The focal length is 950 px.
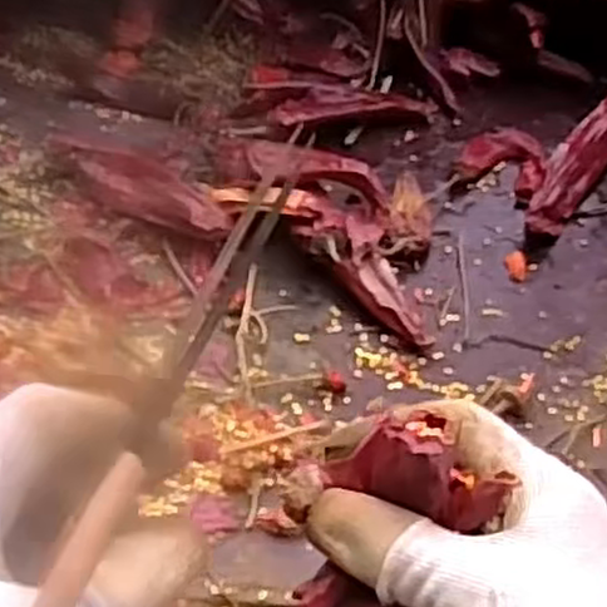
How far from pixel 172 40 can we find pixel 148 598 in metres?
0.46

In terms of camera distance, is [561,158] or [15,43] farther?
[15,43]

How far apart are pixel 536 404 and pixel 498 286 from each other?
0.08 meters

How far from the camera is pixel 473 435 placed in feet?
0.96

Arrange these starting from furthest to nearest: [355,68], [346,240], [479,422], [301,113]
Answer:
[355,68]
[301,113]
[346,240]
[479,422]

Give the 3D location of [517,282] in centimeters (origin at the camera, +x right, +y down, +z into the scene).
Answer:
(11.8, -1.1, 51.7)

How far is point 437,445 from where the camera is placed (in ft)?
0.88

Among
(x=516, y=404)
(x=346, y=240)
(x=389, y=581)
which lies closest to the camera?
(x=389, y=581)

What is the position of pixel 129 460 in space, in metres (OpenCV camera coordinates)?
(-0.046, 0.042, 0.253)

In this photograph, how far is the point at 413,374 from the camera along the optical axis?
475mm

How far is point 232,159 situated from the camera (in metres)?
0.55

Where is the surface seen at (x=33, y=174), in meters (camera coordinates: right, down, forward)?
(-0.154, -0.073, 0.570)

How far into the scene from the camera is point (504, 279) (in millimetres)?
517

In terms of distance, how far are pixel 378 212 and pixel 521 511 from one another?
10.97 inches

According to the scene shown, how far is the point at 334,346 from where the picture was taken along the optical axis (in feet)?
1.60

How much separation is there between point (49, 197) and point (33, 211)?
0.01 m

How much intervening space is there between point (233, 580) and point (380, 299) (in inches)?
6.57

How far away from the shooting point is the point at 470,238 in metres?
0.54

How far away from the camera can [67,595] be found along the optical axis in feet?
0.77

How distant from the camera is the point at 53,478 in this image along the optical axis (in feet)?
0.89

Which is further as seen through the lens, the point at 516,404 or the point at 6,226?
the point at 6,226

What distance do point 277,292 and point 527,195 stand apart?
0.532 ft
